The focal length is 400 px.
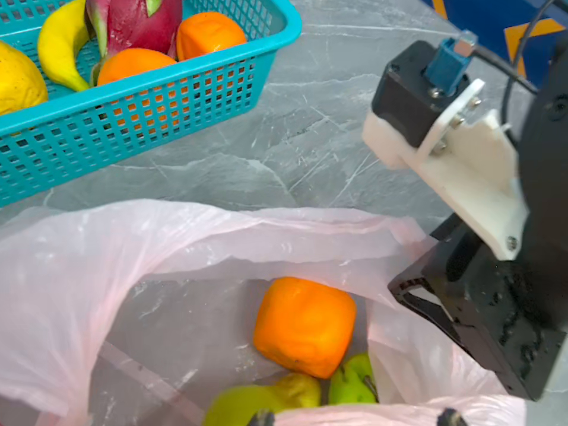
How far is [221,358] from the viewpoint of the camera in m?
0.320

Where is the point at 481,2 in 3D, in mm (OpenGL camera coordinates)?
(311, 312, -577)

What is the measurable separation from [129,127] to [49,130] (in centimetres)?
5.8

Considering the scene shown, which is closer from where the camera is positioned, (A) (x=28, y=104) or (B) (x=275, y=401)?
(B) (x=275, y=401)

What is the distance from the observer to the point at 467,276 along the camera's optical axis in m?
0.156

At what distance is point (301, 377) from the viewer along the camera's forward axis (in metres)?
0.288

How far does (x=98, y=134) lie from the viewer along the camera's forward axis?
0.352 meters

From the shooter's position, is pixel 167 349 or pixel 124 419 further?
pixel 167 349

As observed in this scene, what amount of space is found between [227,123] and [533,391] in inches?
14.26

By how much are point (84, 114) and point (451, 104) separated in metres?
0.272

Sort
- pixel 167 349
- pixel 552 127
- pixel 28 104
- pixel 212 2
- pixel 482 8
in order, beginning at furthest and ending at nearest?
pixel 482 8 → pixel 212 2 → pixel 28 104 → pixel 167 349 → pixel 552 127

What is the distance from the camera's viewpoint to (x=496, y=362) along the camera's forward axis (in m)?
0.162

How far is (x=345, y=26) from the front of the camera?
53.5cm

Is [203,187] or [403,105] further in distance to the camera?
[203,187]

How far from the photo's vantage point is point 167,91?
34.6 cm

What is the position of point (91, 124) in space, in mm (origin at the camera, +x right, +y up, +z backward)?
(-141, 64, -336)

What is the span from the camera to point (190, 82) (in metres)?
0.349

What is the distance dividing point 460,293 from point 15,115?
0.290 meters

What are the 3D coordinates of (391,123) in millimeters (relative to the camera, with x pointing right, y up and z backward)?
(48, 37, -171)

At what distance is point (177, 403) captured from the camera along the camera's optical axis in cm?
30.6

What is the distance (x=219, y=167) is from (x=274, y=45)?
124 mm

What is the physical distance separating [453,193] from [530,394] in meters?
0.090

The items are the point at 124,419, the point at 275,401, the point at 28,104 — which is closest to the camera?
the point at 275,401
